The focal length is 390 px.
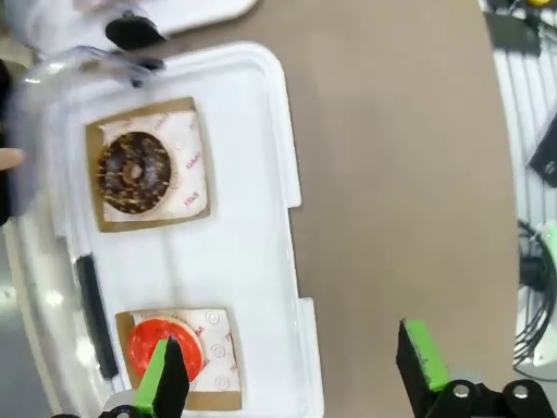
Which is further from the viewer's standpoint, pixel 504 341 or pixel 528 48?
pixel 528 48

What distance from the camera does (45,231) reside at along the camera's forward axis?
43.4 cm

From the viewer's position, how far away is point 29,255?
1.383 feet

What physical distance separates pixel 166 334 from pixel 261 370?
0.390 ft

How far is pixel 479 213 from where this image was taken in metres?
0.40

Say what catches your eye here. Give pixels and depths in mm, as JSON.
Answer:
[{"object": "smooth white tray", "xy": [260, 249], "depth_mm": 428}]

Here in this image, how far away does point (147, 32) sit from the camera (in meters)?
0.39

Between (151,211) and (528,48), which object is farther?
(528,48)

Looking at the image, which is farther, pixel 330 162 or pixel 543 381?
pixel 543 381

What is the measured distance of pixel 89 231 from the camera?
0.45 metres

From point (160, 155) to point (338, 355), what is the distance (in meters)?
0.30

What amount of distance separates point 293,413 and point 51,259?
0.35 meters

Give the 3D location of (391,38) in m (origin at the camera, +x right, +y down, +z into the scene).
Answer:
(0.126, -0.188, 0.397)

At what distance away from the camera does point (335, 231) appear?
42.1 centimetres

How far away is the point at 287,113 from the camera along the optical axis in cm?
39.2

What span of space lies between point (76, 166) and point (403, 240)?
0.40 m

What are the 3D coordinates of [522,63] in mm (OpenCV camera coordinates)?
(382, -227, 503)

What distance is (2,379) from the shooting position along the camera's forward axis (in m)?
1.59
